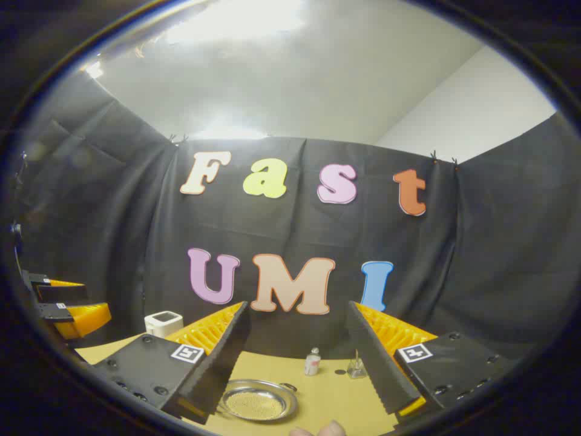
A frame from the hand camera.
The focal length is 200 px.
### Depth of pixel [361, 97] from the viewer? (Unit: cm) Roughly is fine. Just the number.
203

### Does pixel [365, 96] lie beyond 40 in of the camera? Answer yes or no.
Yes.

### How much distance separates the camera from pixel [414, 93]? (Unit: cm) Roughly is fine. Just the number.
168

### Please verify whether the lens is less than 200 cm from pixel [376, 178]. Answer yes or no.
Yes.

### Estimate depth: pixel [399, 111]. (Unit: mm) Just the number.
2144

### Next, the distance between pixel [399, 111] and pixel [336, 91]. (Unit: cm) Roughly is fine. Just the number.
104

